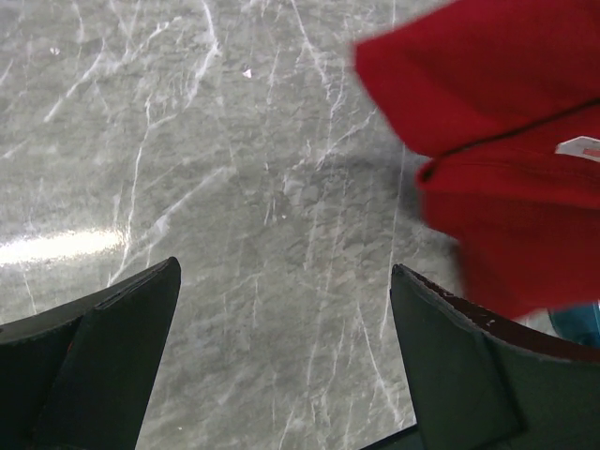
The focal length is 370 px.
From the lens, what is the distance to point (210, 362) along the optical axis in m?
0.337

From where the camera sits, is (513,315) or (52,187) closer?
(52,187)

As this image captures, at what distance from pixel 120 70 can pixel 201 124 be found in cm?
8.7

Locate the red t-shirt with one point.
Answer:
(505, 140)

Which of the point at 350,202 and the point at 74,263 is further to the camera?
the point at 350,202

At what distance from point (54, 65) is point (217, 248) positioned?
21.7 centimetres

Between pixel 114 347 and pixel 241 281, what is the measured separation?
262mm

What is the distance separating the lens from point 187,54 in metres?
0.371

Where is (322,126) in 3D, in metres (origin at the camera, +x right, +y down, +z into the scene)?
(0.028, -0.116, 0.421)

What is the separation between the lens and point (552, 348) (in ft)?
0.229

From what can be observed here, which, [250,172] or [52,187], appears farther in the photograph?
[250,172]

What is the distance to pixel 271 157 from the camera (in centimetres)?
39.0

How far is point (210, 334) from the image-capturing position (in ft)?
1.117

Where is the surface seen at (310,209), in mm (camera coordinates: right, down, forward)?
(13, -19, 400)

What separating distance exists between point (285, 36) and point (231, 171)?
0.178 meters

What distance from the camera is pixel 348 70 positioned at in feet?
1.467

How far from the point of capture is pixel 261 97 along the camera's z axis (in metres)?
0.396

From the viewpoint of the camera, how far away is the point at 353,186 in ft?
1.395
